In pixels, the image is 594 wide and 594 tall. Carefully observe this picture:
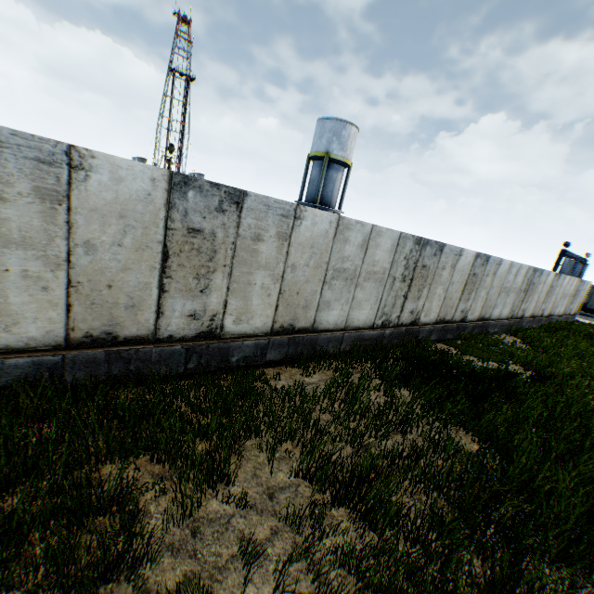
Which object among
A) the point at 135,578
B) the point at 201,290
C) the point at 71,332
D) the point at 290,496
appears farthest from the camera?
the point at 201,290

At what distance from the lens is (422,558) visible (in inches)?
140

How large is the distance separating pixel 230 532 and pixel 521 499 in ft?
12.8

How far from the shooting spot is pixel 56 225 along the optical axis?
402 centimetres

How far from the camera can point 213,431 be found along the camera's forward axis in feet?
14.6

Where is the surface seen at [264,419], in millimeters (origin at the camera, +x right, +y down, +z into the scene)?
(-582, 2154, 5242)

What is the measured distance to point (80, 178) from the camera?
400cm

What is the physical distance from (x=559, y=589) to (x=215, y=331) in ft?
19.2

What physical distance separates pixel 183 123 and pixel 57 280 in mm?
70344

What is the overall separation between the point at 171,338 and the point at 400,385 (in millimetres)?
5350

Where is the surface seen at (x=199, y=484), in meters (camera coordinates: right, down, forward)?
(-1.24, 2.38, 3.77)

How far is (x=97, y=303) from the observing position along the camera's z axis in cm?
461

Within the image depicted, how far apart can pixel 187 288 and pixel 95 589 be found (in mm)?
3874

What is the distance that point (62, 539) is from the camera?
2.83 metres

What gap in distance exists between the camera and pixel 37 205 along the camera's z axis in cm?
385

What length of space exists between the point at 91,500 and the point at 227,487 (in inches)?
59.5

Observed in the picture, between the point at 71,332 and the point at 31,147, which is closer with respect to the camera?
the point at 31,147

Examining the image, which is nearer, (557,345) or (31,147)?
(31,147)

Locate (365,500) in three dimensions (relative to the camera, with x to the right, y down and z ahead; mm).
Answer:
(879, 2626, 3828)

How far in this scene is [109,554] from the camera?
2898 millimetres

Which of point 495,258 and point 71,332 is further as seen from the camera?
point 495,258

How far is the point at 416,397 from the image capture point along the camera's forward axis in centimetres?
709

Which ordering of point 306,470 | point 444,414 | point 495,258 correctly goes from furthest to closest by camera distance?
1. point 495,258
2. point 444,414
3. point 306,470
